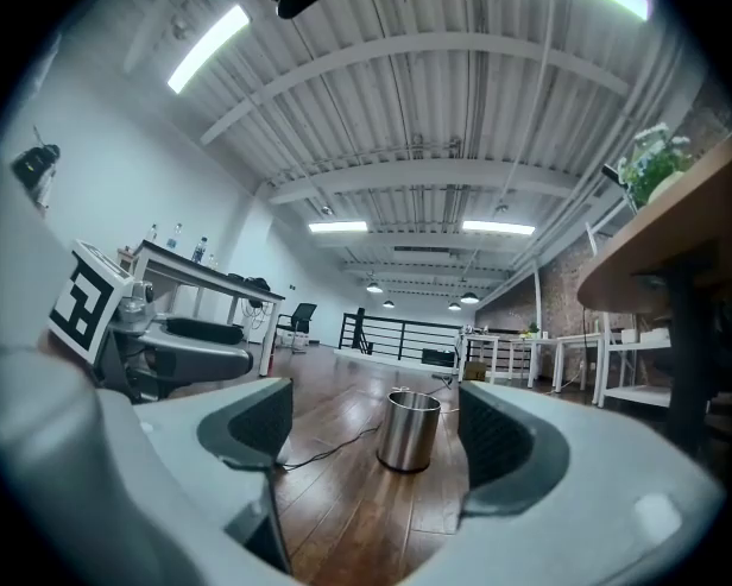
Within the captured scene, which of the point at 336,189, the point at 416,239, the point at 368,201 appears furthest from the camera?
the point at 416,239

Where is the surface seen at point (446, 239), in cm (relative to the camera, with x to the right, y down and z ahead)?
(175.1, -117.6, 363.2)

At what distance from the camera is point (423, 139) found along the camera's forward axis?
6.005ft

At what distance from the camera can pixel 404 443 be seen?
1.871ft

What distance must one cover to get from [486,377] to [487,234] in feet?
9.68

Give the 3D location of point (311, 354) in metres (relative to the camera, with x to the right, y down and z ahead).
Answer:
(-1.021, 1.161, 3.217)

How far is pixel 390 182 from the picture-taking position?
2282 millimetres

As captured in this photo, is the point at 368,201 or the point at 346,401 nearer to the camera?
the point at 346,401

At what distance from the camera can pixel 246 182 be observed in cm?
256.2

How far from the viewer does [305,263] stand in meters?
4.51

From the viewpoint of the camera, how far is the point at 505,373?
277.3cm

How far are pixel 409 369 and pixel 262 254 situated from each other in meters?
3.55

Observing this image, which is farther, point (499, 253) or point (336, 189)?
point (499, 253)

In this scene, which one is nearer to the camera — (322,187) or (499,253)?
(322,187)

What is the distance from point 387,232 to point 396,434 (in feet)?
13.23

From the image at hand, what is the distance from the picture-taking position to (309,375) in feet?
6.00

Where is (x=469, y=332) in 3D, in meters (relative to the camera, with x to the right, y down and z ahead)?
(1.632, 0.621, 2.542)

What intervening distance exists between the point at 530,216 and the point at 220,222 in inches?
211.98

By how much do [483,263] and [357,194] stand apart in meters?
3.67

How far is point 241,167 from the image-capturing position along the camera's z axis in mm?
2391

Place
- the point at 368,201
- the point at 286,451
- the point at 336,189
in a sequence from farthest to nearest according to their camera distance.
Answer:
the point at 368,201 → the point at 336,189 → the point at 286,451

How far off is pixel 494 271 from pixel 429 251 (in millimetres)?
2540

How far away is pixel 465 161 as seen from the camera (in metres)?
1.91
